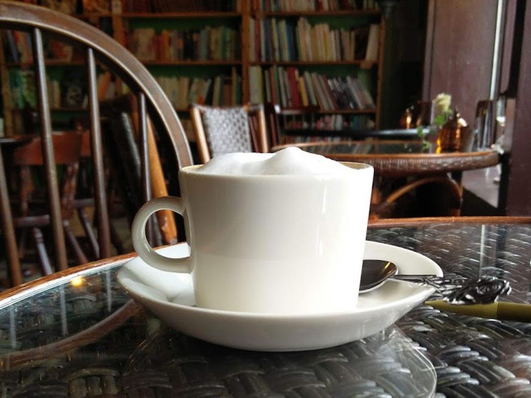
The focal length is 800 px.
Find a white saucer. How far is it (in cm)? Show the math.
Position in the image: (272, 325)
Endpoints: (131, 296), (432, 292)
Span in pixels = √((432 - 131)² + (296 - 292)²) = 301 px
Physical span ≈ 14.5 cm
Depth = focal length · physical span / span in pixels = 800 · 14.5 / 301 = 38.5 cm
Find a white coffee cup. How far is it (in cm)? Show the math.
Position in the image: (268, 239)
Endpoints: (134, 237), (364, 239)
Span in pixels = √((364 - 134)² + (239 - 237)²) = 230 px
Physical span ≈ 11.7 cm
Depth = focal length · physical span / span in pixels = 800 · 11.7 / 230 = 40.7 cm
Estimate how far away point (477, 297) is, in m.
0.420
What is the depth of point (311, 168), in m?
0.406
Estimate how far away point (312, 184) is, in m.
0.399
